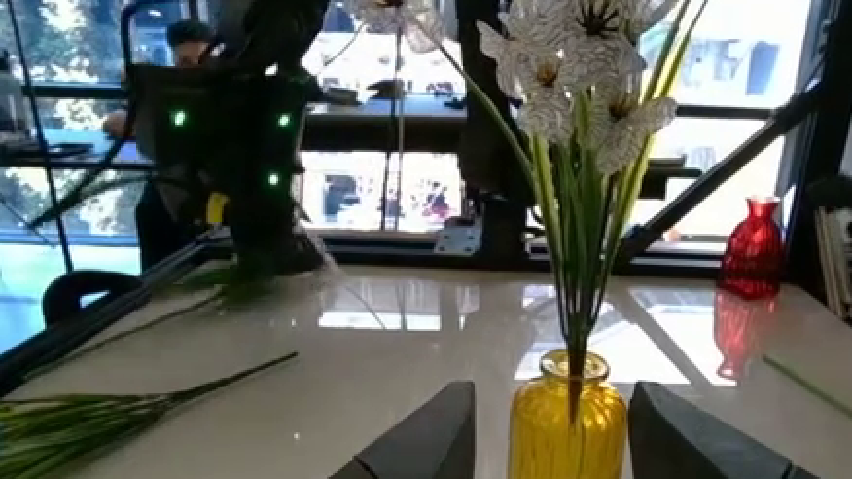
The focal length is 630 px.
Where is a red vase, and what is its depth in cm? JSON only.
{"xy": [751, 269], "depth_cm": 75.8}
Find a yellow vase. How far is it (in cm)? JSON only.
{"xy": [565, 464], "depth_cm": 32.4}
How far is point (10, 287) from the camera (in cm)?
304.3
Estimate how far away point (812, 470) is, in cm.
42.6
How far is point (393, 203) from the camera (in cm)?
117.3
